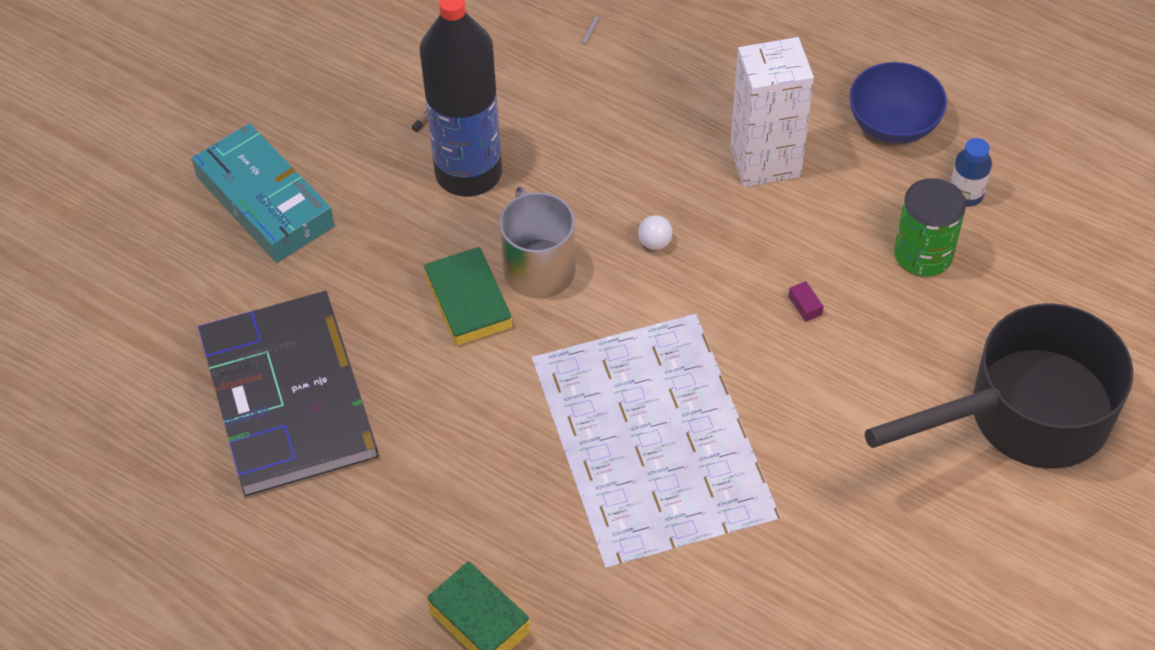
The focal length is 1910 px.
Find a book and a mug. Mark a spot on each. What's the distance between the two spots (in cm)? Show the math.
Book: pixel (287, 393), depth ≈ 226.0 cm
Mug: pixel (538, 232), depth ≈ 239.3 cm
Offset in the image plane ≈ 35.3 cm
Depth offset = 239.3 - 226.0 = 13.3 cm
Straight-line distance = sqrt(offset in the image plane^2 + depth offset^2) = sqrt(35.3^2 + 13.3^2) = 37.7 cm
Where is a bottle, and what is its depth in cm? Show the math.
Position in the image: (973, 171)
Opposite edges: (965, 197), (979, 138)
Span in pixels = sqrt((979 - 965)^2 + (197 - 138)^2) = 61 px
True span ≈ 8.0 cm
Distance = focal length * true span / span in pixels = 1910 * 8.0 / 61 = 250.5 cm
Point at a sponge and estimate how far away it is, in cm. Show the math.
Position in the image: (467, 295)
Opposite edges: (439, 307), (497, 283)
Span in pixels = sqrt((497 - 439)^2 + (307 - 283)^2) = 63 px
True span ≈ 7.7 cm
Distance = focal length * true span / span in pixels = 1910 * 7.7 / 63 = 233.4 cm
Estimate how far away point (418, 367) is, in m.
2.31
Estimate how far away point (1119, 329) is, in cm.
232.1
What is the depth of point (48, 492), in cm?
221.6
